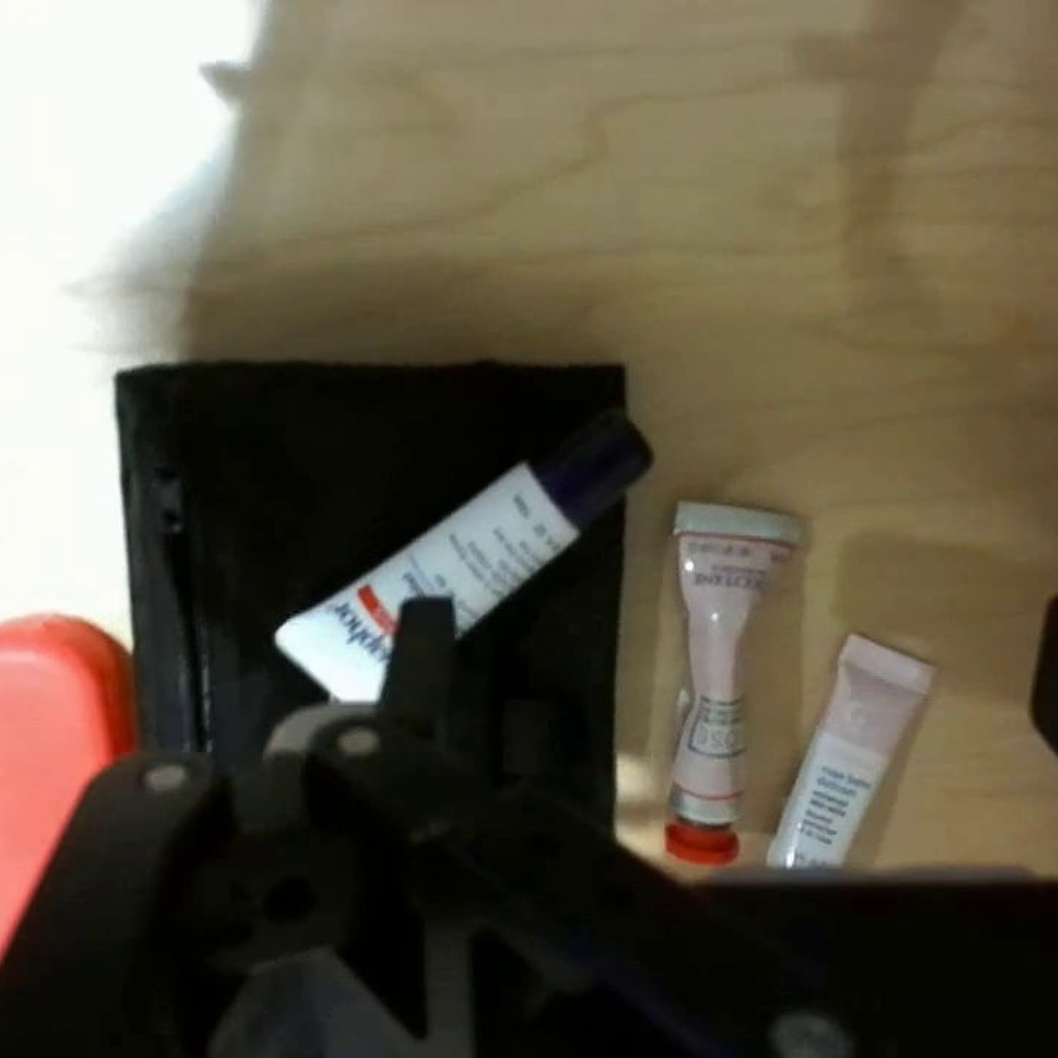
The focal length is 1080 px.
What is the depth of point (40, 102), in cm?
21.1
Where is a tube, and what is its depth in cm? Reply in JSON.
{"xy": [476, 556], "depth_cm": 21.4}
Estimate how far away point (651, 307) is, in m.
0.229
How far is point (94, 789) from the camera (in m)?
0.106
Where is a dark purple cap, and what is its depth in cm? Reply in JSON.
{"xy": [600, 460], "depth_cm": 21.3}
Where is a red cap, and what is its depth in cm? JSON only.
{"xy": [704, 847], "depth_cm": 24.2}
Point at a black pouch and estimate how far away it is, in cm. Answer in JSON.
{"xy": [300, 465], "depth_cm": 21.4}
